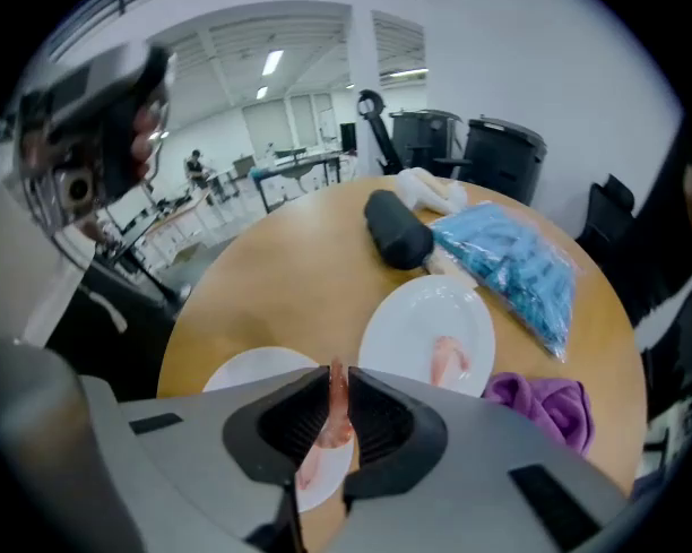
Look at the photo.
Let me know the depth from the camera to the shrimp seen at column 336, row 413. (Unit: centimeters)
~9.6 cm

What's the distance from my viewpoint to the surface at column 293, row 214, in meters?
~0.369 m

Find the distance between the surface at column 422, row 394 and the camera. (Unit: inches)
~2.6 in

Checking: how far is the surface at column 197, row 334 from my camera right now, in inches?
~7.0 in

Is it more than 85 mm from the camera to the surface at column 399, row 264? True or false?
true

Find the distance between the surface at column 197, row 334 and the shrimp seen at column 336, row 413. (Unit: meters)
~0.210 m

